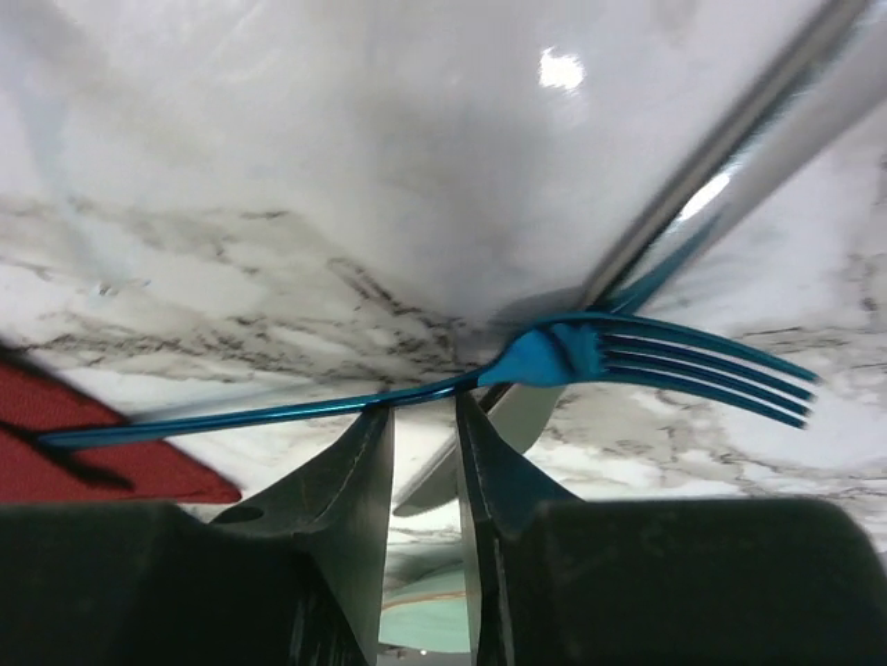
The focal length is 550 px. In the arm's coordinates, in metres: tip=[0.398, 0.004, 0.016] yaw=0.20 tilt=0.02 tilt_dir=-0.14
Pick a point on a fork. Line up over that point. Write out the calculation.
Fork: at (574, 347)
Where the gripper would land: (425, 404)
Gap right in the image: about 0.034 m
Gap up in the image: about 0.033 m
Image right, in the arm's axes = (cos(yaw), sin(yaw)) = (cos(0.20), sin(0.20)) = (0.980, 0.199)
Image up, in the arm's axes = (-sin(yaw), cos(yaw)) = (-0.199, 0.980)
Move = gap right * image right + gap up * image up = 0.034 * (0.980, 0.199) + 0.033 * (-0.199, 0.980) = (0.027, 0.039) m
Target = tip + move = (0.398, 0.004) + (0.027, 0.039) = (0.425, 0.043) m
Distance to move = sqrt(0.027^2 + 0.039^2) = 0.047 m
Lined up already (within 0.02 m)? 0.047 >= 0.02, so no
